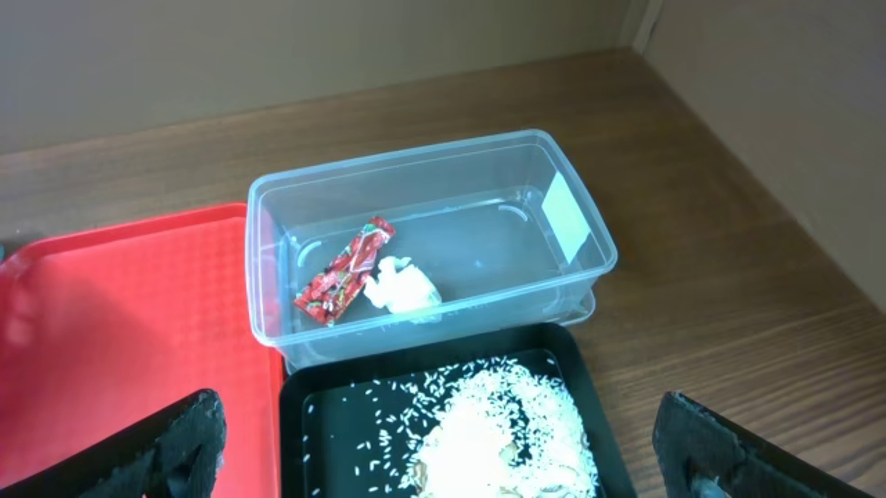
<question>Left of the end effector or right of it, where's the red wrapper?</question>
<answer>left</answer>
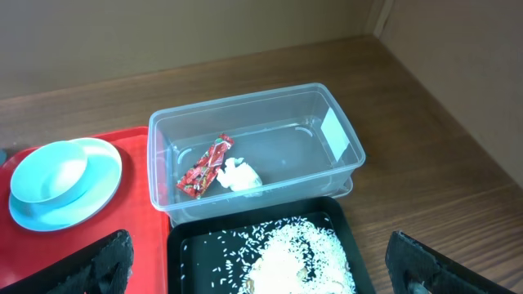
<question>Left of the end effector or right of it, where's the red wrapper?</question>
<answer>left</answer>
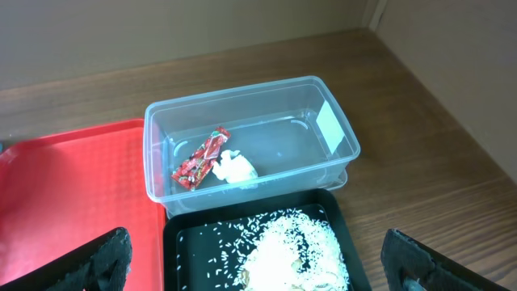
<question>Left of the end effector or right of it, where's the red wrapper?</question>
<answer>left</answer>
